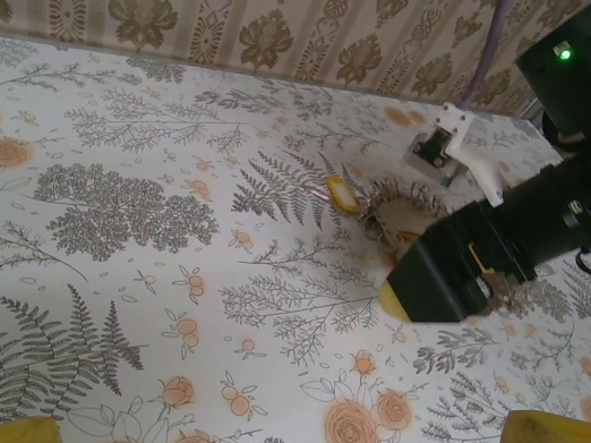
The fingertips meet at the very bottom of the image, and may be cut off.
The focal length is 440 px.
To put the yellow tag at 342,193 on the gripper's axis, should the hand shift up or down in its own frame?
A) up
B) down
B)
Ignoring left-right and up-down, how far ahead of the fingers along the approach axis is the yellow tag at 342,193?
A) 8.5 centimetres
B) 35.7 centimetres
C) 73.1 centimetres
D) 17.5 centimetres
B)
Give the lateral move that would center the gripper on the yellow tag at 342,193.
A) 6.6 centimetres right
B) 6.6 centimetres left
A)
